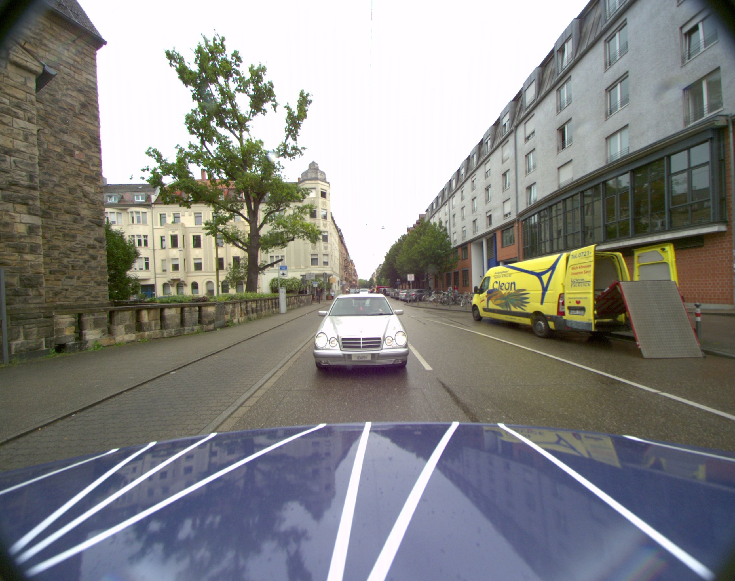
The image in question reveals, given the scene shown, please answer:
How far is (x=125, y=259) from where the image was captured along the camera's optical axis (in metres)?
12.8

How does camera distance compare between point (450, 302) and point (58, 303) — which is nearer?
point (58, 303)

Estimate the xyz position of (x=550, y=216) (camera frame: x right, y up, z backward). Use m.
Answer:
(12.70, 5.37, -18.02)

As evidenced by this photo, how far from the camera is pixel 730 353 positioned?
5633 millimetres

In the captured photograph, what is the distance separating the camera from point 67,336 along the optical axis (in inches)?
249

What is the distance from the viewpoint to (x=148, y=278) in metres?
40.2

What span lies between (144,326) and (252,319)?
18.4 ft

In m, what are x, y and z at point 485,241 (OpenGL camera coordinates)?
(13.75, 6.09, -30.44)

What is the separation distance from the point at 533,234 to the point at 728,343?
16.5 meters

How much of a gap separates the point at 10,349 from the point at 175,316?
128 inches

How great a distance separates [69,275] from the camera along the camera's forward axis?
857 centimetres

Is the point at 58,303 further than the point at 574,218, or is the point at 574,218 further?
the point at 574,218

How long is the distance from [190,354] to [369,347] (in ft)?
17.6

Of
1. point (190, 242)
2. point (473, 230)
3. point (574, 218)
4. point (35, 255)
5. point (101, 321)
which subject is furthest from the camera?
point (190, 242)

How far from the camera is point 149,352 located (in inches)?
275

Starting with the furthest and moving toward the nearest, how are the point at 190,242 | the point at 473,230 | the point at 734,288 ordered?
the point at 190,242 > the point at 473,230 > the point at 734,288

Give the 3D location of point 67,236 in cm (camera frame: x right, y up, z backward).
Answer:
(-1001, 189, -858)

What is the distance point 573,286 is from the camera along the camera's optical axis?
6.50 meters

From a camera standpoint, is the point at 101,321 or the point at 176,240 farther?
the point at 176,240

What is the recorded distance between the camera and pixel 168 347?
7.68 m

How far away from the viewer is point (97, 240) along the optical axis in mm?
9273

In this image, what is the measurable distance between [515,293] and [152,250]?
50.3m

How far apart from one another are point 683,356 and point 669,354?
1.13 feet
